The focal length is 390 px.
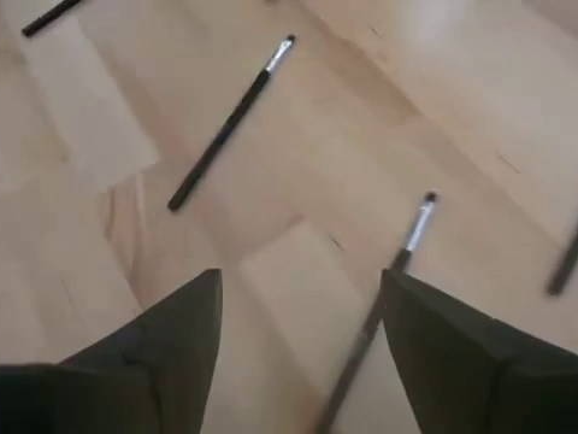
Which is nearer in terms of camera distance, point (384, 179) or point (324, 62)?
point (384, 179)

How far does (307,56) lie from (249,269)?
0.144 m

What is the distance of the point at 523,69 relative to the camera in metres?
0.237

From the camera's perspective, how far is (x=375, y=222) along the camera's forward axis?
0.658 feet

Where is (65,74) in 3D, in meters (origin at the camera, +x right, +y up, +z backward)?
(-0.151, 0.096, -0.255)

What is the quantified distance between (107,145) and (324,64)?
0.142 metres

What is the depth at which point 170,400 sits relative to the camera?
0.209 ft

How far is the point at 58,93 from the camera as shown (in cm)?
24.8

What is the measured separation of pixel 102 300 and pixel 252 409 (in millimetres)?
90

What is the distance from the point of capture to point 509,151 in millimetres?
214

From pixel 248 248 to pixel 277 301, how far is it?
31 mm

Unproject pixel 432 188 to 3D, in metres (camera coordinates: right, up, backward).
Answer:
(0.074, 0.015, -0.207)

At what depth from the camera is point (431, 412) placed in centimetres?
8.2

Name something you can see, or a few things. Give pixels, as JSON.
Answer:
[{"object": "brush", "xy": [375, 315]}]

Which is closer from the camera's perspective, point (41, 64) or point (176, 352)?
point (176, 352)

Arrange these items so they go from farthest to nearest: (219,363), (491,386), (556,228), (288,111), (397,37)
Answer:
(397,37) > (288,111) > (556,228) > (219,363) > (491,386)

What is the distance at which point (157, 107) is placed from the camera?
238 millimetres

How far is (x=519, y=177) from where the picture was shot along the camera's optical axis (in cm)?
20.8
